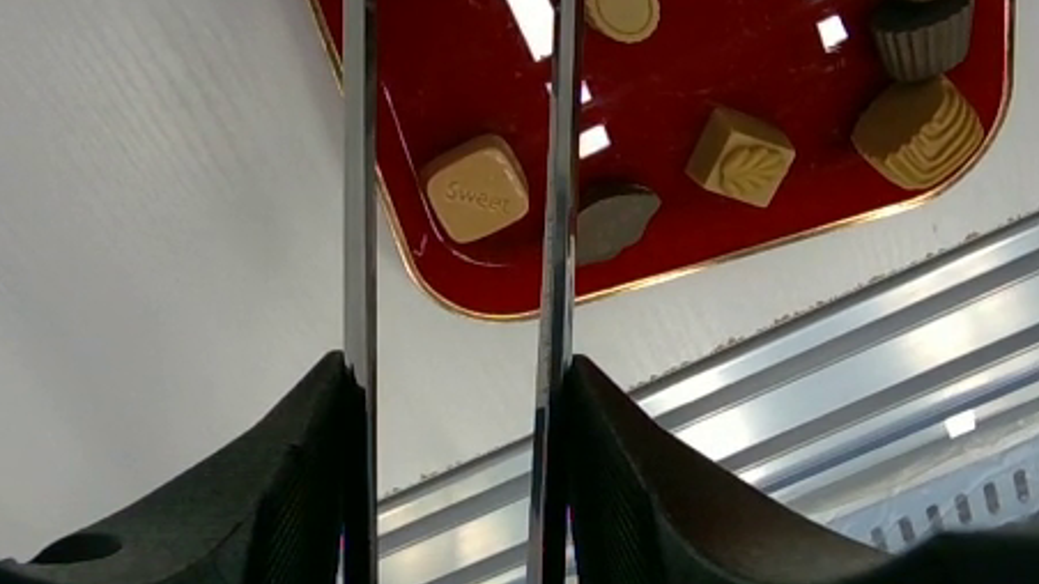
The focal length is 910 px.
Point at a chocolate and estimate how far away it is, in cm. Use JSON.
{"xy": [920, 40], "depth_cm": 22.8}
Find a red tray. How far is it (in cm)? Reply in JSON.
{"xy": [745, 17], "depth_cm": 23.8}
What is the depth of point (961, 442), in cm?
32.3
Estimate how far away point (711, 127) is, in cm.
24.9
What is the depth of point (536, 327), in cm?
28.3
